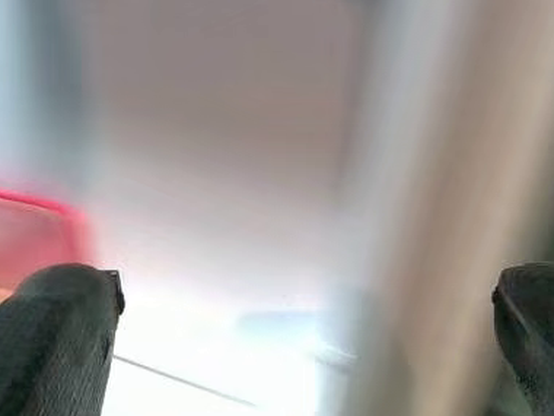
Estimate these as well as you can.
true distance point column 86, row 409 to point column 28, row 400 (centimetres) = 2.2
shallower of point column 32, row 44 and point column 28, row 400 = point column 28, row 400
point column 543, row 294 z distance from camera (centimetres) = 8.9
